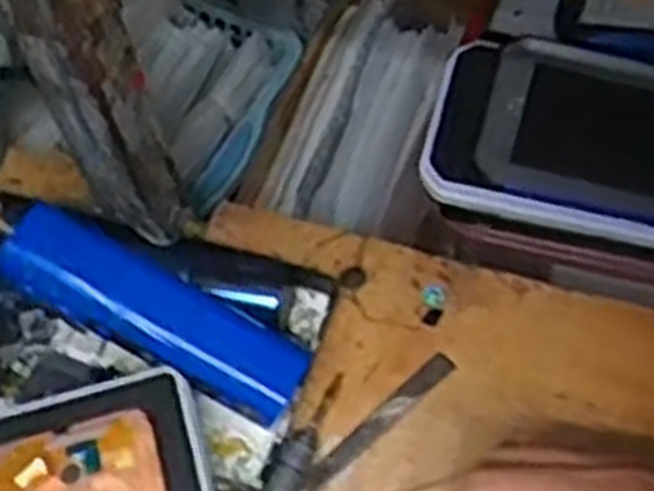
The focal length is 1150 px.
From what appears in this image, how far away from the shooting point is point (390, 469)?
1.607 feet

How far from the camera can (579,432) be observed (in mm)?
487

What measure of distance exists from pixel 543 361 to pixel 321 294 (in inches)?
4.13

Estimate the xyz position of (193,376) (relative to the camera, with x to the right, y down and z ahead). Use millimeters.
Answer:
(-55, 54, 480)

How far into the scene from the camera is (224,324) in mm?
484

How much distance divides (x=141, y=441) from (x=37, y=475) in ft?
0.14

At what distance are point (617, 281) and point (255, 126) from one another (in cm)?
25.9

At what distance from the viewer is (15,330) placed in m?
0.53

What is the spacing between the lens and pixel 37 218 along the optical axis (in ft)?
1.58

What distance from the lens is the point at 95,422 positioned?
471 millimetres

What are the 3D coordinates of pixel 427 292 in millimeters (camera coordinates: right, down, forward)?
(47, 22, 526)

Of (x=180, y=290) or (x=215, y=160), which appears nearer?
(x=180, y=290)

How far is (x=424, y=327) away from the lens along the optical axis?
0.52 metres

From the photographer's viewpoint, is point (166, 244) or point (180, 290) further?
point (166, 244)

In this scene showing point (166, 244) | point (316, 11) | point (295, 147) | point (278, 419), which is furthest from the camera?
point (316, 11)

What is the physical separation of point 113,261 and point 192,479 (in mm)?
96

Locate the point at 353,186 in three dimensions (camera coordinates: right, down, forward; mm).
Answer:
(16, -34, 659)

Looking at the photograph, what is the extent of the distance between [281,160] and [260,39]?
11.1 cm

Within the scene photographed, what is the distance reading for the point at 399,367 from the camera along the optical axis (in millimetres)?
511

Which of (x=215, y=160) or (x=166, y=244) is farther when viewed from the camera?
(x=215, y=160)

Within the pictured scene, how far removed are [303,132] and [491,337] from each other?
21.1 cm

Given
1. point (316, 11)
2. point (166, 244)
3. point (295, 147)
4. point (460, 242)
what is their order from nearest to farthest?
1. point (166, 244)
2. point (460, 242)
3. point (295, 147)
4. point (316, 11)

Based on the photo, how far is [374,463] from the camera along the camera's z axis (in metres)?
0.49
